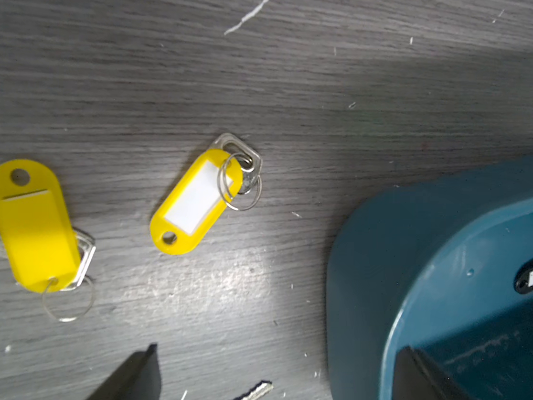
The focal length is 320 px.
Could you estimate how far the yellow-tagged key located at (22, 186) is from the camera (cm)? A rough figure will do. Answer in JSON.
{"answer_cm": 11}

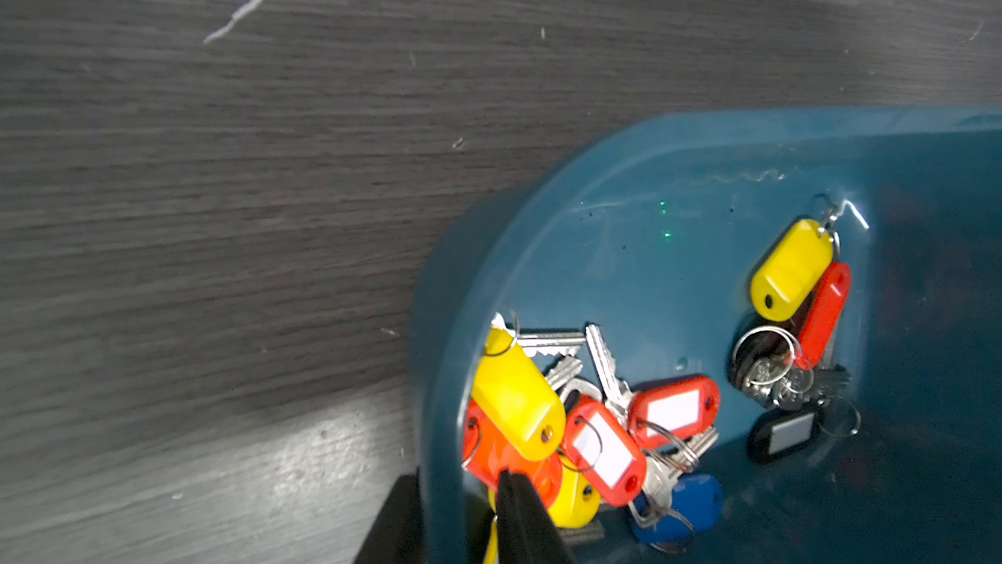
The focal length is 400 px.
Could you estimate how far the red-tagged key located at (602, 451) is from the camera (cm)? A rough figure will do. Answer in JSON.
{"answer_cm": 13}

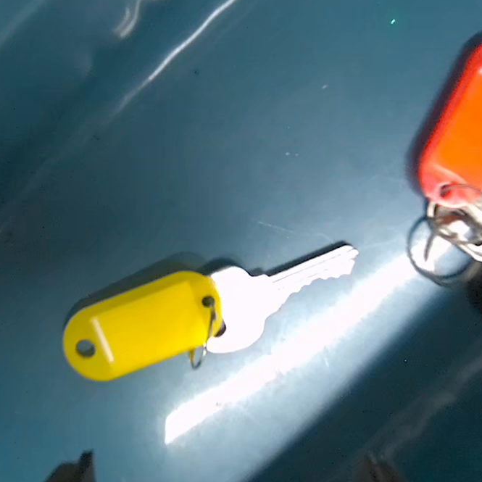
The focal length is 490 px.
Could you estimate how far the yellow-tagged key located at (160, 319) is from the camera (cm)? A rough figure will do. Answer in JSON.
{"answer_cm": 14}

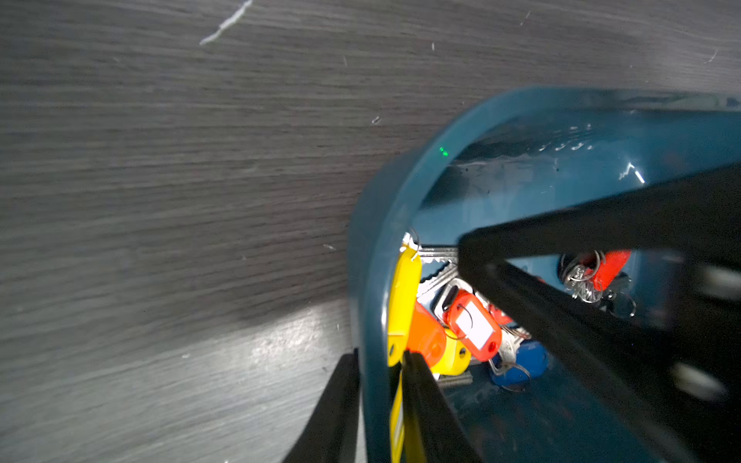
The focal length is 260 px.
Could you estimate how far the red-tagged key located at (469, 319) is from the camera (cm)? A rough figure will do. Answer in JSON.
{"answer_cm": 13}

